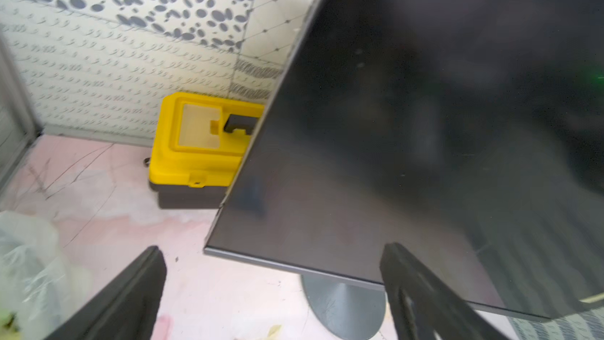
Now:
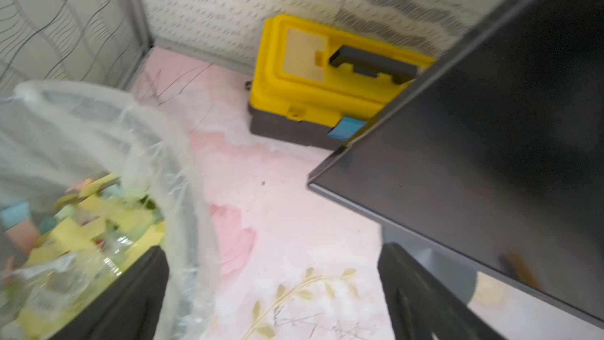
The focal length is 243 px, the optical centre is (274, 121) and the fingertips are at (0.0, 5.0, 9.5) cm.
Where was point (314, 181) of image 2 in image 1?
[208, 245]
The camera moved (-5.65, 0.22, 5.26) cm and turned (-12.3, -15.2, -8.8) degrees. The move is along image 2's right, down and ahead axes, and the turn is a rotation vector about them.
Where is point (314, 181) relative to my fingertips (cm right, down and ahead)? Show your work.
Match in image 1: (208, 245)
Lens distortion: small
With the camera's turn undone = (208, 245) rotated by (12.3, 15.2, 8.8) degrees = (264, 176)
Parallax in x = 264 - 314 = -50 px
Pixels from centre = 264 - 274 = -10 px
Depth = (focal length × move right - pixels from centre × move ahead) / parallax = (243 × (-5.65) - (-10) × 5.26) / (-50) = (-1372.95 - (-52.6)) / (-50) = -1320.35 / (-50) = 26.4 cm
Right of the camera ≈ 4.4 cm
Down from the camera ≈ 6.2 cm
From the fingertips = (right, down, depth) - fingertips = (4.4, 6.2, 26.4) - (0.0, 5.0, 9.5) = (4.4, 1.2, 16.9) cm
Between the fingers? no
